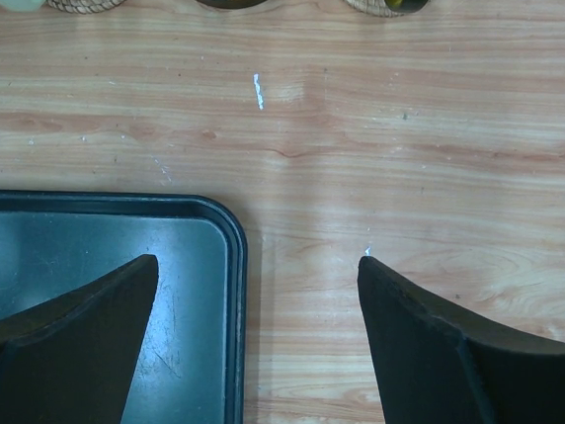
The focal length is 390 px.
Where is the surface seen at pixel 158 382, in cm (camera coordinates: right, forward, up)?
(-9.0, 27.5, -12.5)

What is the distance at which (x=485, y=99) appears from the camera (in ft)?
0.92

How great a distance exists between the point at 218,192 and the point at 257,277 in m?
0.07

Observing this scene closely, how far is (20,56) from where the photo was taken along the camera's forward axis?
0.28m

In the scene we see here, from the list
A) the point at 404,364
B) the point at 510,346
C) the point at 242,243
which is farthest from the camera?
the point at 242,243

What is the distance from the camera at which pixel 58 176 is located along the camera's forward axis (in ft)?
0.91

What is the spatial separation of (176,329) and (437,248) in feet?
0.65

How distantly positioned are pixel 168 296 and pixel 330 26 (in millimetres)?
229

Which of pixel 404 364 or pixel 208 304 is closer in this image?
pixel 404 364

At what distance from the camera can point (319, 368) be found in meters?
0.28

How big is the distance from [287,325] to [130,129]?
0.599 feet

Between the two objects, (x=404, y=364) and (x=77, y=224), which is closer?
(x=404, y=364)

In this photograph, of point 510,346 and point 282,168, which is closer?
point 510,346

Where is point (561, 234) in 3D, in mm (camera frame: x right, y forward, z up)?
(202, 280, -17)

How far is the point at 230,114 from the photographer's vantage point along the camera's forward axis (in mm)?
279

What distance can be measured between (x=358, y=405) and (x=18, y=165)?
0.30 meters

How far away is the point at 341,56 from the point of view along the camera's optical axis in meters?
0.28

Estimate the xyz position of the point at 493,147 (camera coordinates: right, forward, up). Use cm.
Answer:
(15.2, 28.0, 4.6)

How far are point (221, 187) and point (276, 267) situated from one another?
70 millimetres

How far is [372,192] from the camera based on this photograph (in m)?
0.28

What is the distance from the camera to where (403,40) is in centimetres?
28.0

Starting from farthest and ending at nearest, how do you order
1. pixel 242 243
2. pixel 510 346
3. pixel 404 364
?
1. pixel 242 243
2. pixel 404 364
3. pixel 510 346

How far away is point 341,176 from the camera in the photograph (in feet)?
0.92
